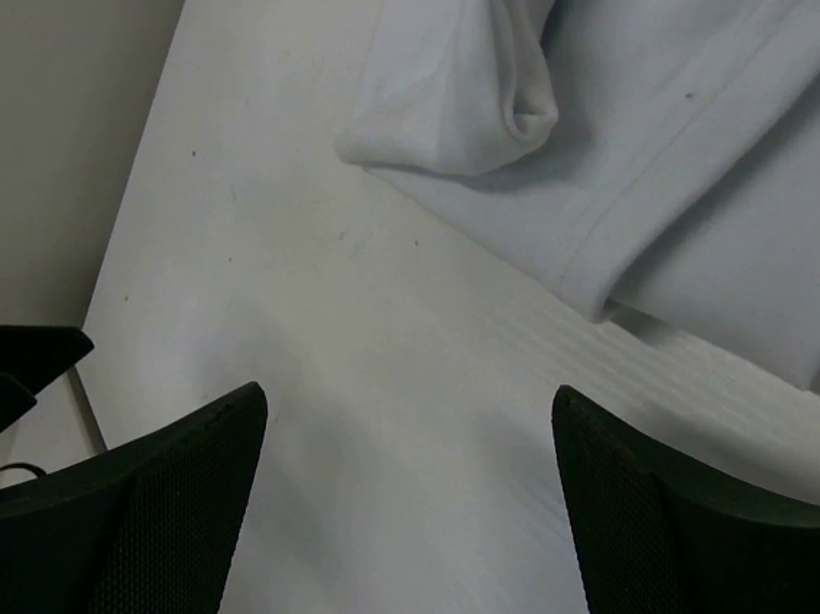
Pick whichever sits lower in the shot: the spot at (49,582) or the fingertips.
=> The spot at (49,582) is lower in the shot.
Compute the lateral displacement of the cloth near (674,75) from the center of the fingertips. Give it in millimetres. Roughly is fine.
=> Something like 65 mm right.
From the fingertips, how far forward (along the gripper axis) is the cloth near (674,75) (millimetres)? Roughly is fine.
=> 53 mm from the fingertips.
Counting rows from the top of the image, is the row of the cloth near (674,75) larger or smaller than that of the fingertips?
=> The row number is smaller for the cloth near (674,75).
